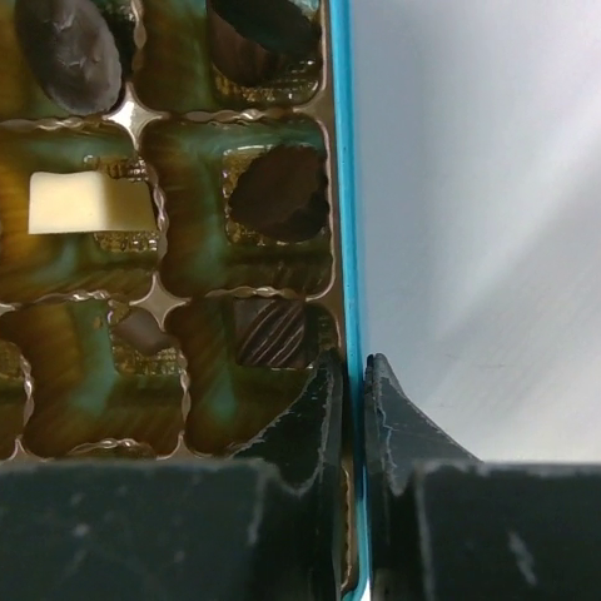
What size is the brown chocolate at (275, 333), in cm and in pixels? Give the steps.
Real size ≈ 2.1 cm
Endpoints: (234, 333), (306, 333)
Apparent size = 306 − 234 = 72 px
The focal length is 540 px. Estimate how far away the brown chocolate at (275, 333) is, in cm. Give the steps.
Depth = focal length × real size ÷ apparent size = 540 × 2.1 ÷ 72 = 15.8 cm
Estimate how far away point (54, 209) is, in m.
0.147
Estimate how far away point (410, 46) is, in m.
0.161
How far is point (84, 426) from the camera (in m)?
0.159
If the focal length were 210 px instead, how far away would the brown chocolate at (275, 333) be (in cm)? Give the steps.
Depth = focal length × real size ÷ apparent size = 210 × 2.1 ÷ 72 = 6.1 cm
